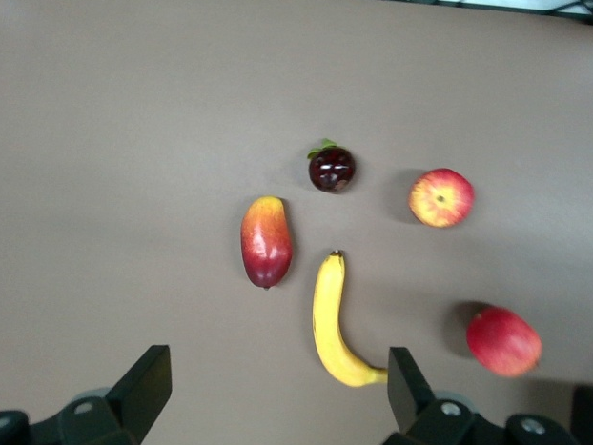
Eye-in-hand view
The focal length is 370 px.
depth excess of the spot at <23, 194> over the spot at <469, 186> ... 0.172 m
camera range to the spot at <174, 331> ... 0.563 m
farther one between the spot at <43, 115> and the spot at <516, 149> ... the spot at <43, 115>
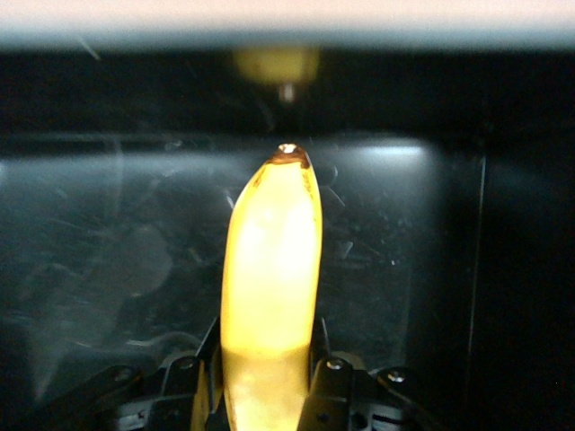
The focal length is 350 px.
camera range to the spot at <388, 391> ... 0.105 m
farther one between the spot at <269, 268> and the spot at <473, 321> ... the spot at <473, 321>
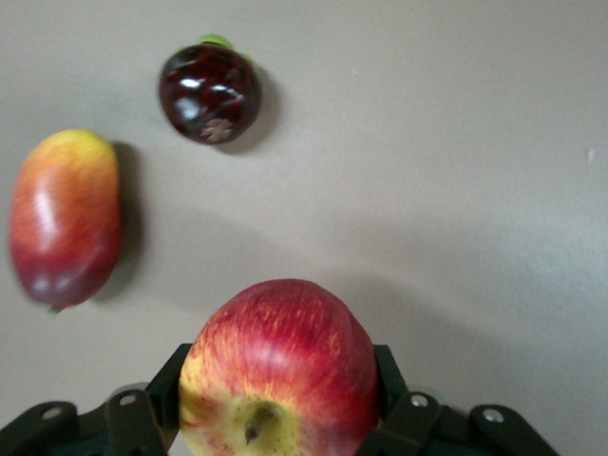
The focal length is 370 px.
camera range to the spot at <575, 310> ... 0.235 m
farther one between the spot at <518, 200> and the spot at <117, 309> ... the spot at <117, 309>
